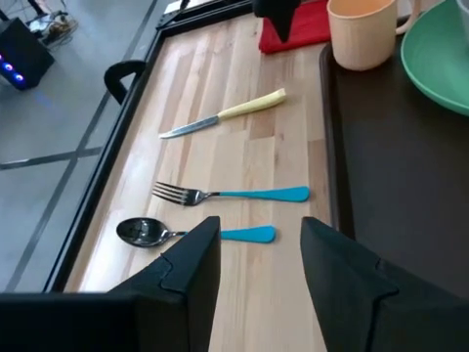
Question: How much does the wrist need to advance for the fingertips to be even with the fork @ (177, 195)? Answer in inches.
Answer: About 11.7 inches along the axis.

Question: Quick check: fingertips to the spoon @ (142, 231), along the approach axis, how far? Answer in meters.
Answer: I'd say 0.249 meters.

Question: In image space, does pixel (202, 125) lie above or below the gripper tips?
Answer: Pixel (202, 125) appears above the gripper tips in the image.

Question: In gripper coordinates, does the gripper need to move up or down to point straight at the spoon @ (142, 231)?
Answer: Move the gripper down.

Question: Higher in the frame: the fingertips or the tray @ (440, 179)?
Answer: The tray @ (440, 179) is higher in the frame.

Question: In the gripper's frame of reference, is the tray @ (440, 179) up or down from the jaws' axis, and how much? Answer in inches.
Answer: The gripper should go 2.1 inches down.

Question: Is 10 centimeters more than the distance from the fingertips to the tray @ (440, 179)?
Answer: No

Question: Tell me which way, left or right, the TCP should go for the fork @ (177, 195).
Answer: I'm going with left.

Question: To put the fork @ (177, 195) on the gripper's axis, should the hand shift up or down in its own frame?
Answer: It's down in the gripper's frame.

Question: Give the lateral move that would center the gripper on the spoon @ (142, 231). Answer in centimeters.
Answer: Around 12.8 centimeters to the left.

